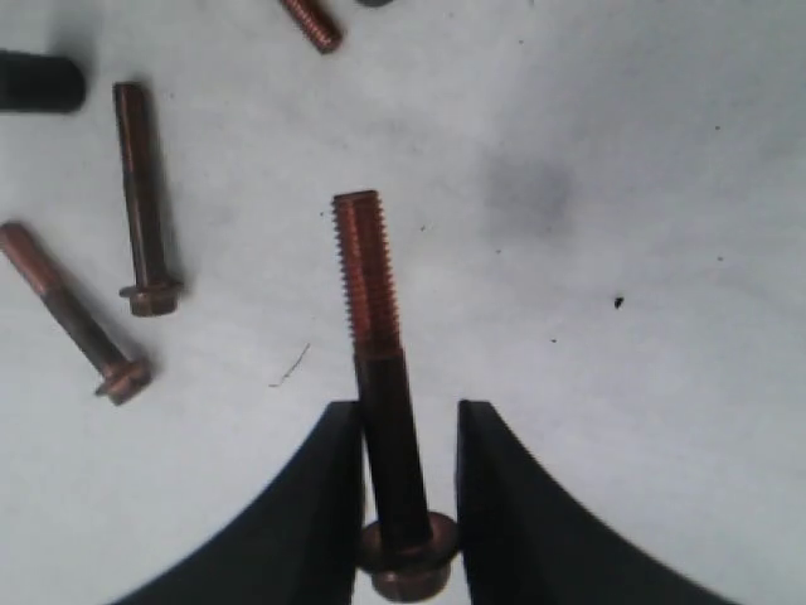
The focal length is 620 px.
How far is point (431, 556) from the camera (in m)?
0.106
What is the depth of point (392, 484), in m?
0.108
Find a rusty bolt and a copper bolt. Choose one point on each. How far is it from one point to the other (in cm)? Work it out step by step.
Rusty bolt: pixel (153, 296), depth ~ 20.9 cm
Copper bolt: pixel (315, 22), depth ~ 19.0 cm
Gap across the image ~ 10.2 cm
Depth gap = 20.9 - 19.0 = 1.9 cm
Distance = sqrt(gap across the image**2 + depth gap**2) = sqrt(10.2**2 + 1.9**2) = 10.4 cm
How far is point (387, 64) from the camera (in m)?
0.195
